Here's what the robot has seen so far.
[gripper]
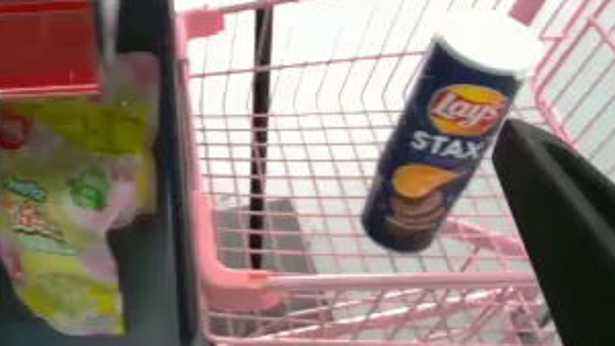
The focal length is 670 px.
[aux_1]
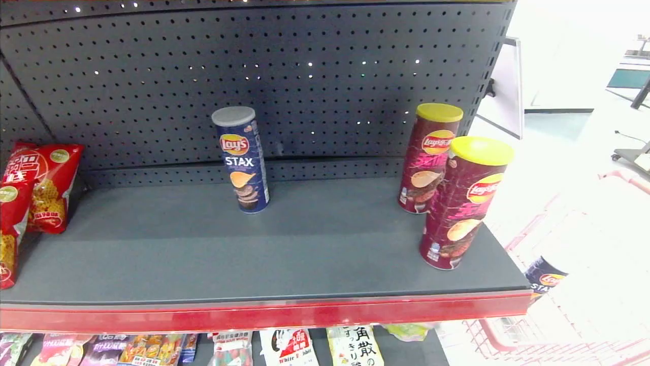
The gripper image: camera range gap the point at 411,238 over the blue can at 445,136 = 7 cm
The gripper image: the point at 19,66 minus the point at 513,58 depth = -15 cm
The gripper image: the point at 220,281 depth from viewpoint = 39 cm
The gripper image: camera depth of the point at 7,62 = 26 cm
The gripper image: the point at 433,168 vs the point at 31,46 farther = the point at 433,168
